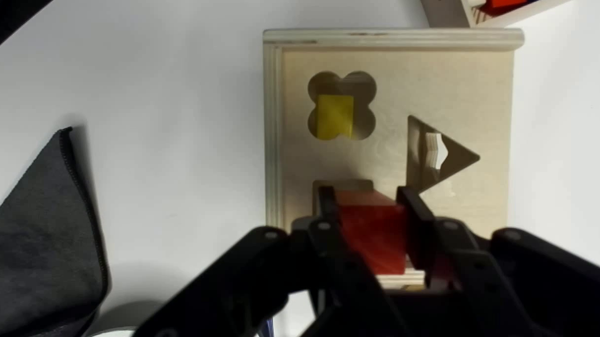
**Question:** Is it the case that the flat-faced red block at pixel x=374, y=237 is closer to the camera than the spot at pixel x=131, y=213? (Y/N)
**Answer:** Y

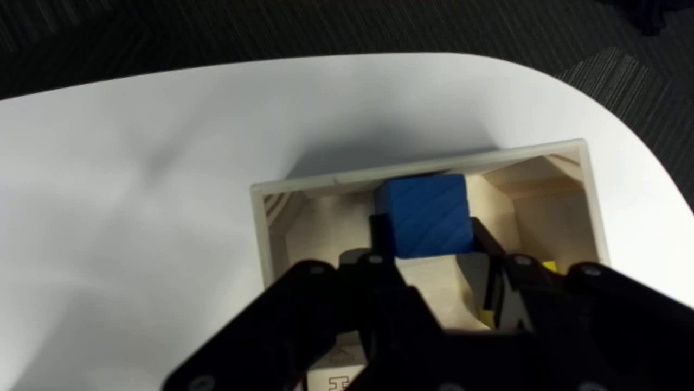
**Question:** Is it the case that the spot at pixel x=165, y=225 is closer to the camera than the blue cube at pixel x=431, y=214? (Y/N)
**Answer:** N

